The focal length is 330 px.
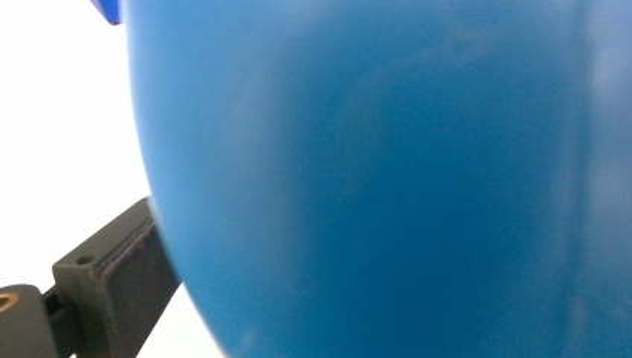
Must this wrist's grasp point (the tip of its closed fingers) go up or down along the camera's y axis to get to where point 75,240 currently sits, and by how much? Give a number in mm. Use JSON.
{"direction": "down", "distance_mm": 29}

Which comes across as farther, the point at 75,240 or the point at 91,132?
the point at 91,132

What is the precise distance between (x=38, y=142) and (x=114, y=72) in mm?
86

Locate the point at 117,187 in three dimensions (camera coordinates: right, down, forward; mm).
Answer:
(-126, 6, 205)

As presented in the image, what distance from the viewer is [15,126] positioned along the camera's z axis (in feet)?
0.762

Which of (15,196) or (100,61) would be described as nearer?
(15,196)

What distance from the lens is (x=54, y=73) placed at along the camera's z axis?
27.1 cm

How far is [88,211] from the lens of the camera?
0.636 feet

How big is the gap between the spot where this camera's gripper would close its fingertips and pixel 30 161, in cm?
22.3

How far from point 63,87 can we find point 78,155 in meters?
0.084

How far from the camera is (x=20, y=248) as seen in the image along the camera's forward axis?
178 mm

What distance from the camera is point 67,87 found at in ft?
0.857

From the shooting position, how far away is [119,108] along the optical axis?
24.9 centimetres

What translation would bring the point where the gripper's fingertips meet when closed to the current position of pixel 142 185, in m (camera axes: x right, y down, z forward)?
(-0.119, -0.002, 0.094)

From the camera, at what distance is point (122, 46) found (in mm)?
299

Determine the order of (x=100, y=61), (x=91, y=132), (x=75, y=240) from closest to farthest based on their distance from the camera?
(x=75, y=240) → (x=91, y=132) → (x=100, y=61)

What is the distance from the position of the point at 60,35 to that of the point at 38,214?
211mm

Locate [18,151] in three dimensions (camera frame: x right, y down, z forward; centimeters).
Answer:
(-20.2, -1.8, 21.9)

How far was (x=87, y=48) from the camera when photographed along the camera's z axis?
29.5cm

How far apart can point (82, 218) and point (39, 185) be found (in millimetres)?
43

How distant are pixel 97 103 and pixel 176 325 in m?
0.190

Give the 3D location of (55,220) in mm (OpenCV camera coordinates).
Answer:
(-153, 24, 189)

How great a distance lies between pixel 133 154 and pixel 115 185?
1.05 inches

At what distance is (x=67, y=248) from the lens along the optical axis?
0.179 metres

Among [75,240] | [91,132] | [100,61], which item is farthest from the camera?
[100,61]

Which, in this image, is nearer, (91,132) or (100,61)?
(91,132)
